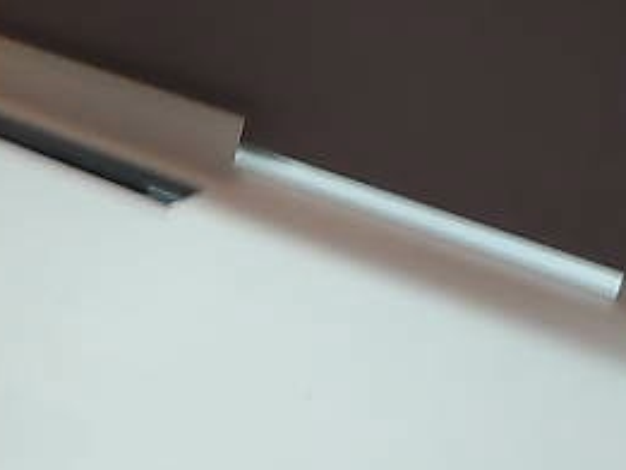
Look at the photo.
How much distance separates the camera from the surface at (437, 432) in centimetres?
60.1 centimeters

How far away from the viewer does the surface at (236, 68) sit in centimetres?
91.2 centimeters

How much more remote from the camera is the surface at (437, 149) than the surface at (430, 420) in centimetres?
24.1 centimeters

